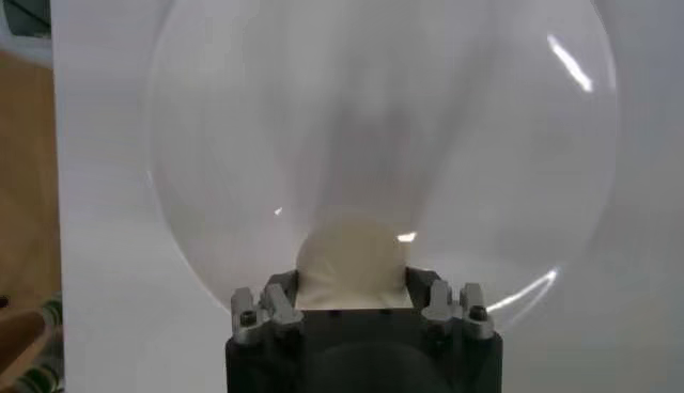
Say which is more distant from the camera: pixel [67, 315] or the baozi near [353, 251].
Pixel [67, 315].
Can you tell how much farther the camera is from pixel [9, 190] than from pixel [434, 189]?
~74.9 cm.
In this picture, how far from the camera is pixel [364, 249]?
~22.9 cm.
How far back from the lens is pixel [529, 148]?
~25.5 cm.
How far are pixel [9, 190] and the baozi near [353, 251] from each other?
~125.6 cm.
